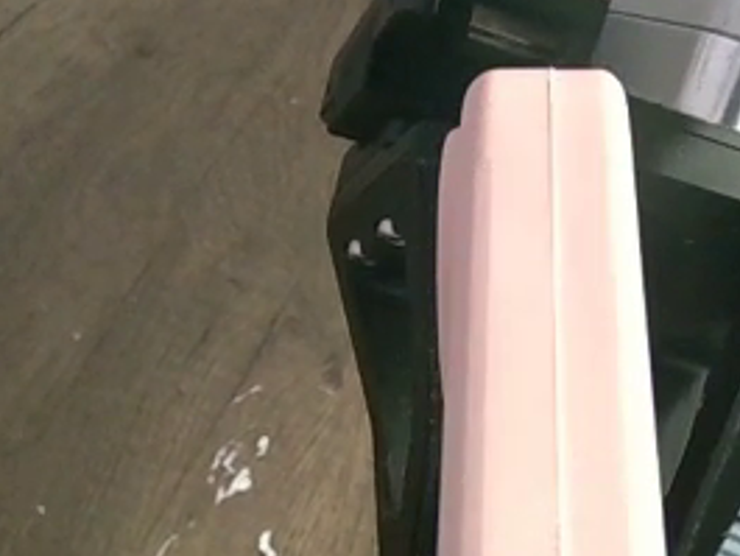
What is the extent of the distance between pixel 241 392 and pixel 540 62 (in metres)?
0.308

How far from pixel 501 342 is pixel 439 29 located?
11.1cm

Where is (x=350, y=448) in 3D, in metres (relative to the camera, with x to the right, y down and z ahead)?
(-0.007, 0.070, 0.459)

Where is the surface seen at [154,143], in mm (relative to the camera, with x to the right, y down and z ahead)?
(-100, -64, 538)

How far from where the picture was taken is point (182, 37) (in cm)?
60.1

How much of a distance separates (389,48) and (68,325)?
301 millimetres

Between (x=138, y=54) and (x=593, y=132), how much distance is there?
0.522m

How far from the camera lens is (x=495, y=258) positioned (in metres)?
0.074

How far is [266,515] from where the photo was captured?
423mm

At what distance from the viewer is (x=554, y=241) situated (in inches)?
2.91

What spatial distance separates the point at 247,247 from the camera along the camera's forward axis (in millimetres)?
513

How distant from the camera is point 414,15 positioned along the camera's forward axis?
0.557ft

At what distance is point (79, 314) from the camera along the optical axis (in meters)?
0.455

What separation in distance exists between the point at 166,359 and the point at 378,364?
0.875ft

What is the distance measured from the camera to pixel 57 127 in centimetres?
52.0

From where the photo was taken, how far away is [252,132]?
57.0 cm

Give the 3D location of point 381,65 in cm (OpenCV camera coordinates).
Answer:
(0.2, -3.5, 18.1)

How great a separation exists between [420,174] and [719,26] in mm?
63
